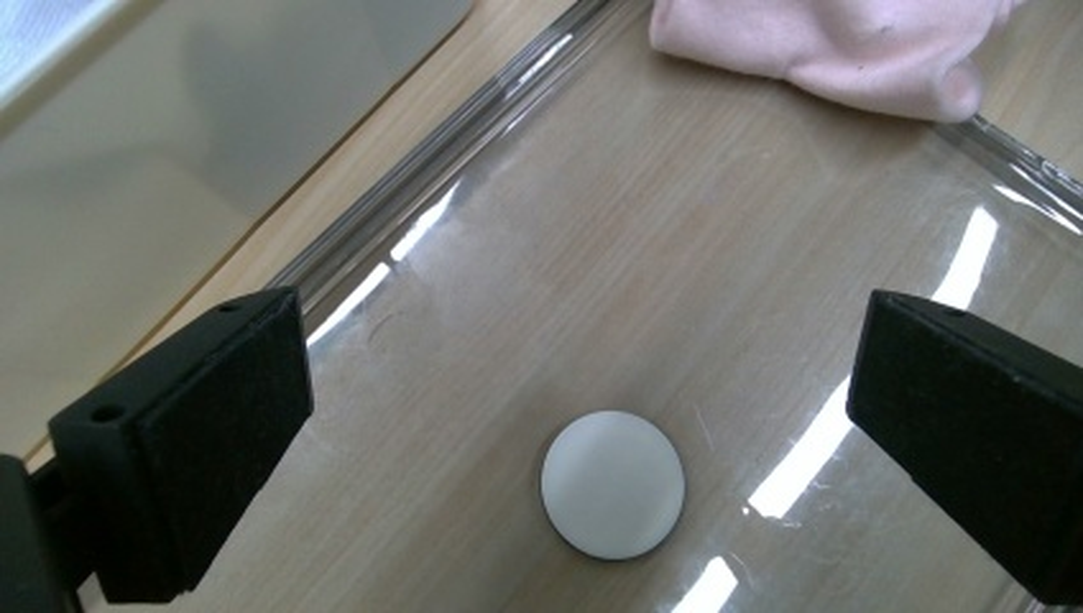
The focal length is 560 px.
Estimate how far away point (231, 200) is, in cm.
14.2
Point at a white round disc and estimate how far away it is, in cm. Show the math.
Pixel: (614, 486)
Edges: (560, 432), (665, 537)
Apparent size = √((665 − 560)² + (537 − 432)²) = 148 px
True size ≈ 3.6 cm
Distance from the camera = focal length × true size ÷ apparent size = 560 × 3.6 ÷ 148 = 13.6 cm
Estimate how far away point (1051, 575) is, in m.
0.061
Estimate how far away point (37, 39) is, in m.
0.098
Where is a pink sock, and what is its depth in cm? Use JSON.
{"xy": [828, 49], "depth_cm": 16.9}
